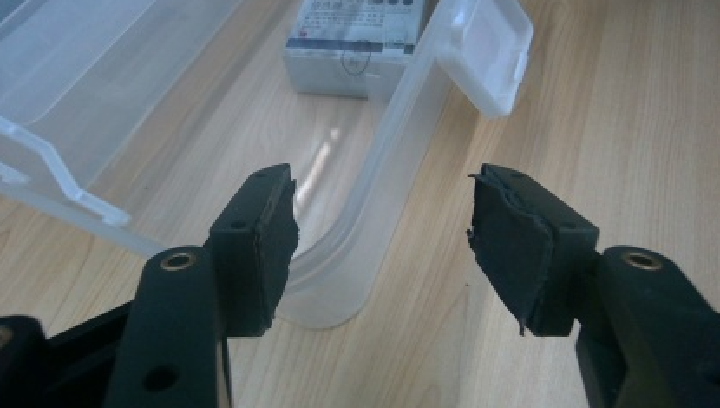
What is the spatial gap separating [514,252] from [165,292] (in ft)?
0.242

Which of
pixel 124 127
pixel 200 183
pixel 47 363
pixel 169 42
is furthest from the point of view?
pixel 169 42

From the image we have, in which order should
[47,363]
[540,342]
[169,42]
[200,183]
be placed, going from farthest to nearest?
[169,42], [200,183], [540,342], [47,363]

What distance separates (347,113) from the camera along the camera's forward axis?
26.5 cm

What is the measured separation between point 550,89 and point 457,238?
0.428 ft

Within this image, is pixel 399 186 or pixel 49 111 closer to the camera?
pixel 399 186

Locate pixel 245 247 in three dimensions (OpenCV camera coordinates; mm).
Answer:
(-24, 9, 77)

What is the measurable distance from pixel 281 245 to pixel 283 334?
121 millimetres

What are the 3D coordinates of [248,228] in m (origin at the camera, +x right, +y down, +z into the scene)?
(-0.023, 0.005, 0.078)

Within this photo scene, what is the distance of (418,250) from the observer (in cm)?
21.2

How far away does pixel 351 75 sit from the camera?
25.3 cm

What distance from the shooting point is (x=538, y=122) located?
24.4 centimetres

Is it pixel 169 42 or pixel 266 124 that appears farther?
pixel 169 42

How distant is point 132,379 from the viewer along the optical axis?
0.050 m

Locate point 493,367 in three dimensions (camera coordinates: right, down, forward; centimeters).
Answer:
(6.4, 7.9, 18.1)

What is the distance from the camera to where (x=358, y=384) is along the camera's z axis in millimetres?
183

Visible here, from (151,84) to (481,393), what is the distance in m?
0.319

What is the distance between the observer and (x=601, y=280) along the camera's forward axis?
0.232 ft

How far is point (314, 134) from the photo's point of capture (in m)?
0.260

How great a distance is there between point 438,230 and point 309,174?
0.292ft

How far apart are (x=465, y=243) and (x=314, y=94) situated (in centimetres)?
15.4

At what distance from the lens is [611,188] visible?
21.7 cm

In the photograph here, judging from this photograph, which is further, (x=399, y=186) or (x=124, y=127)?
(x=124, y=127)
